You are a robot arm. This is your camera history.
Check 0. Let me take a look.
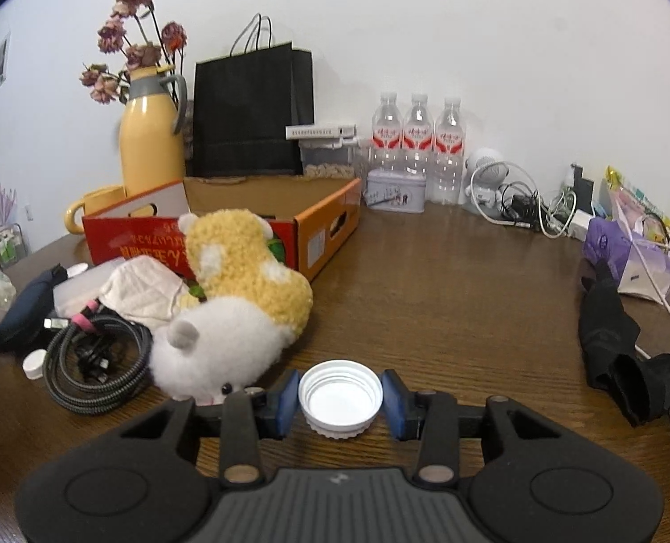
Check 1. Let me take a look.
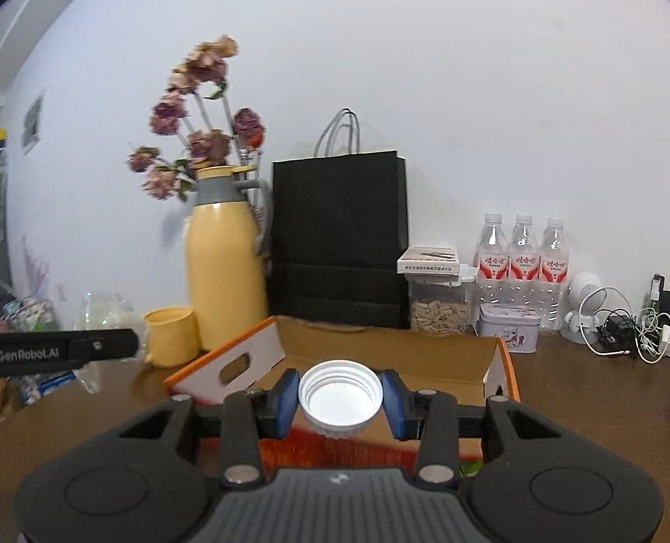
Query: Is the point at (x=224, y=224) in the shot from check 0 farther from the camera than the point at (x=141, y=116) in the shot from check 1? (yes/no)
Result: No
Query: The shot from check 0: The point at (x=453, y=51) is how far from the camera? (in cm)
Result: ~54.3 centimetres
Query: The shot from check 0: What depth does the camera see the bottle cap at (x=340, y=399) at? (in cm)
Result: ~14.1 centimetres
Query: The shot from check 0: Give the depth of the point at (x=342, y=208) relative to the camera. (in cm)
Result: ~37.7 centimetres
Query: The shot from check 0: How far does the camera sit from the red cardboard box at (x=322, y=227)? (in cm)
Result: ~32.3 centimetres
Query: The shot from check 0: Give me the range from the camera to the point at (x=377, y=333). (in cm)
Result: ~25.0 centimetres
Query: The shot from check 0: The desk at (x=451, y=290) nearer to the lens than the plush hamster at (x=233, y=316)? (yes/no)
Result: No
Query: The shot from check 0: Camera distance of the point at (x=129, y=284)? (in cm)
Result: ~22.6 centimetres
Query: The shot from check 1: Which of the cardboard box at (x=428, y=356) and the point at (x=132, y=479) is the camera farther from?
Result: The cardboard box at (x=428, y=356)
